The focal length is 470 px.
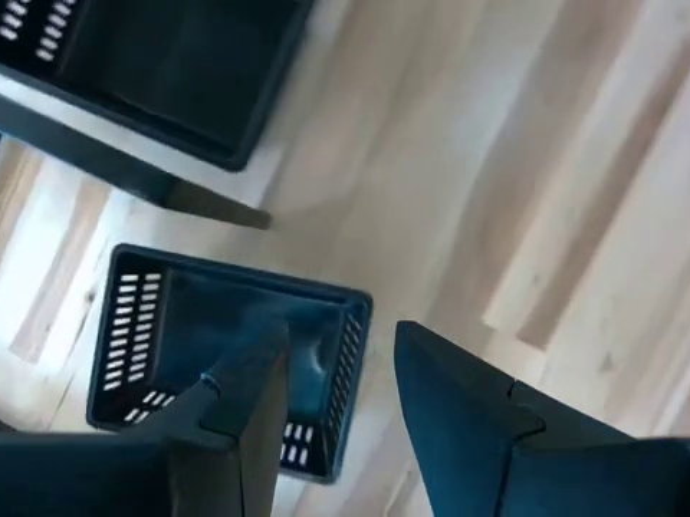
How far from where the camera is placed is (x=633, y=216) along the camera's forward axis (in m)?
0.30

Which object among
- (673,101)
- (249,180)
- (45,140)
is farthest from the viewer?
(673,101)

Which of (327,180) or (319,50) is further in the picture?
(327,180)

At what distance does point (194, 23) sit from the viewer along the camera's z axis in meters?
0.28

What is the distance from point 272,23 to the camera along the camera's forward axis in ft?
0.92

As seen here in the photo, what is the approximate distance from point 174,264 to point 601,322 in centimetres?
27.5

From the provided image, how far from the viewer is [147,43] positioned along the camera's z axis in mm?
275

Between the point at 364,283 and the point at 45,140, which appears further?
the point at 364,283

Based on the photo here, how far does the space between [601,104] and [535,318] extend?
0.14 meters

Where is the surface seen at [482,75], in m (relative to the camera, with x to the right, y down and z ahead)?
(0.087, -0.117, 0.306)

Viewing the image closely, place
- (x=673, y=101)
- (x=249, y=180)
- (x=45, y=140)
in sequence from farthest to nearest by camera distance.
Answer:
(x=673, y=101)
(x=249, y=180)
(x=45, y=140)

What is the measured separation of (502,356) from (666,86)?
0.641ft

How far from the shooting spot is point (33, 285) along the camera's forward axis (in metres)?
0.32

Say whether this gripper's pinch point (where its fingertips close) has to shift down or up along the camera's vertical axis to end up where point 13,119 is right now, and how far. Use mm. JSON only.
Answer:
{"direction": "up", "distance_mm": 65}

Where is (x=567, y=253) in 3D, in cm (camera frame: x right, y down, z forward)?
(14.0, -0.3, 30.7)

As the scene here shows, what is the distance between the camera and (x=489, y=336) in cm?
30.9

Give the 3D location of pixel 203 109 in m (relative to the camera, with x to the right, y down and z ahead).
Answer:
(-0.087, -0.091, 0.278)

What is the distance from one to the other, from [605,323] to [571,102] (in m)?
0.14

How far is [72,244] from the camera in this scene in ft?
1.04

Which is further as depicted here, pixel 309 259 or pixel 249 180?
pixel 309 259

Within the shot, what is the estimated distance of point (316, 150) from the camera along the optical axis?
311mm

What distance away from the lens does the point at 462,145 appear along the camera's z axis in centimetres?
30.8

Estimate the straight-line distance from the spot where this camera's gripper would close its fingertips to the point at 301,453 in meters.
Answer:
0.20

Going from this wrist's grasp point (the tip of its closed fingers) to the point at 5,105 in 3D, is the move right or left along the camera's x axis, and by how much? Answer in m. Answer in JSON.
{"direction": "left", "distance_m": 0.112}

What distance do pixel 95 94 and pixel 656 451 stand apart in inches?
12.32

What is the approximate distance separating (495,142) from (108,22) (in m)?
0.25

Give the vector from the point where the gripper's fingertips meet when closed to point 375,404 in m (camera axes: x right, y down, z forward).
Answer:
(0.019, 0.078, 0.203)
